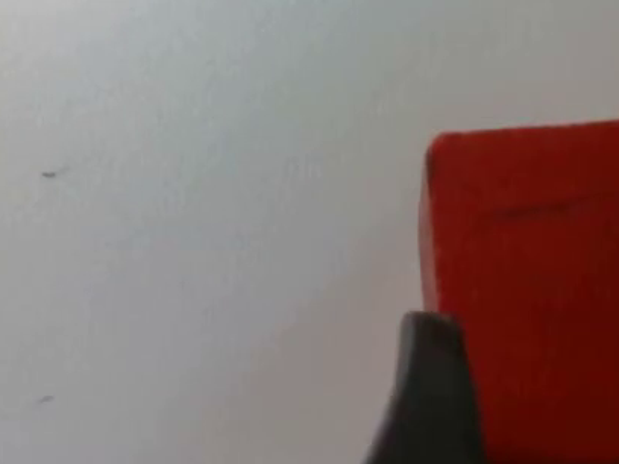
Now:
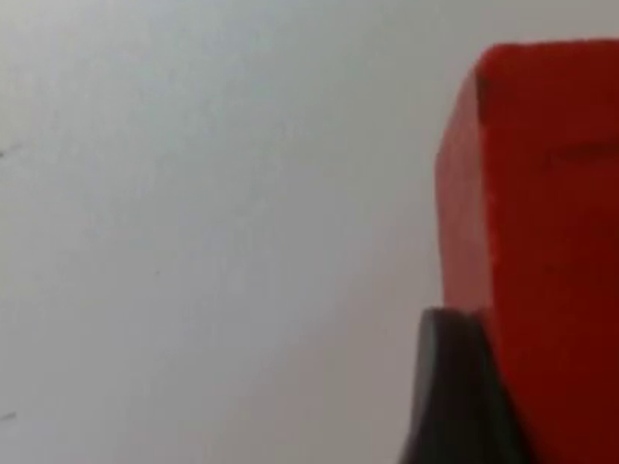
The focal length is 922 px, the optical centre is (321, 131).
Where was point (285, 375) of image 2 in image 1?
[289, 373]
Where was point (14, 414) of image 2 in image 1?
[54, 397]
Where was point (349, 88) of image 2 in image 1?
[353, 132]
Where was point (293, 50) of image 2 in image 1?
[307, 97]
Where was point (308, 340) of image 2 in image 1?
[309, 344]
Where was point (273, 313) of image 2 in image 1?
[281, 320]
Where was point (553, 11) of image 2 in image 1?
[528, 75]
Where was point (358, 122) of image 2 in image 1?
[360, 161]
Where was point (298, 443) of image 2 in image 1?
[297, 431]
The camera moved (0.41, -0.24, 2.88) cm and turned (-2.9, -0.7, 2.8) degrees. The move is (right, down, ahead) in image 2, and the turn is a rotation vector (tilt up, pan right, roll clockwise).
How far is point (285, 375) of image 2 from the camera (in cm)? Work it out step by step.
Same point in image 1: (289, 373)
Lens distortion: small
Corrected for the turn = (289, 373) rotated by (2.9, 0.7, -2.8) degrees = (311, 325)
Shift in y = 325 − 375 = -50 px
Pixels from centre = 325 − 131 = 194 px
Depth = (focal length × move down − pixels from centre × move ahead) / shift = (922 × (-0.24) − 194 × 2.88) / (-50) = (-221.28 − 558.72) / (-50) = -780 / (-50) = 15.6 cm
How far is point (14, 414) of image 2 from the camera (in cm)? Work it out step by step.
Same point in image 1: (54, 397)
Lens distortion: small
Corrected for the turn = (54, 397) rotated by (2.9, 0.7, -2.8) degrees = (82, 359)
Shift in x = 82 − 14 = 68 px
Pixels from centre = 82 − 321 = -239 px
Depth = (focal length × move right − pixels from centre × move ahead) / shift = (922 × 0.41 − (-239) × 2.88) / 68 = (378.02 − (-688.32)) / 68 = 1066.34 / 68 = 15.7 cm
